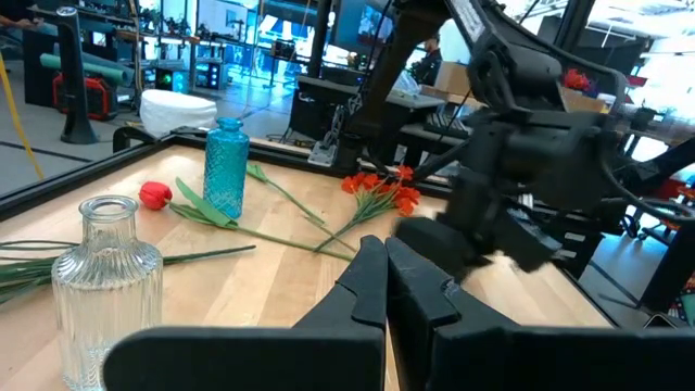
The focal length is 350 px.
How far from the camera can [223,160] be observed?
18.37 inches

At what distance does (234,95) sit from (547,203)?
4638 mm

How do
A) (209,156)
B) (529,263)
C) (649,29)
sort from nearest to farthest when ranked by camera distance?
(529,263), (209,156), (649,29)

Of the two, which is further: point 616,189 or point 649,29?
point 649,29

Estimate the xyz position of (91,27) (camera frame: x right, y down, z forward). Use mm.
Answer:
(-2712, -1795, 3650)

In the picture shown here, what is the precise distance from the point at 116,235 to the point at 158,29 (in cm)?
456.9

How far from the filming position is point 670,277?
2258mm

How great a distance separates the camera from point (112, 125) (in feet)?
11.395

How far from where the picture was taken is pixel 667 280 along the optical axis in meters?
2.285

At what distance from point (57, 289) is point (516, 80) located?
0.384 m

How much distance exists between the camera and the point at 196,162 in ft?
2.268

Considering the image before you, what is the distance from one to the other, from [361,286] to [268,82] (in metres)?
4.763

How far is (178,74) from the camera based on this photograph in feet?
13.318

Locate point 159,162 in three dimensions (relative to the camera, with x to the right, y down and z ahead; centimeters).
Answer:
(-36.0, -6.9, 65.9)

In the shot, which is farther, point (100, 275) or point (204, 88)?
point (204, 88)

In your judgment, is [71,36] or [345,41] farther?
[71,36]

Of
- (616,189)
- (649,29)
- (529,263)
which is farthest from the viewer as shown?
(649,29)

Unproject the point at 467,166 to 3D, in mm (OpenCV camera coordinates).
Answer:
(117, -32, 352)

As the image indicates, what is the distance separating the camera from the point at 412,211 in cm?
67.4

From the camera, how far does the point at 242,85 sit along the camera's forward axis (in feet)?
14.606

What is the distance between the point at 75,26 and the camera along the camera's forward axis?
3018mm

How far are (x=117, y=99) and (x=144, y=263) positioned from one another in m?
4.462

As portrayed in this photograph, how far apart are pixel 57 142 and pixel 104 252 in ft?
11.200
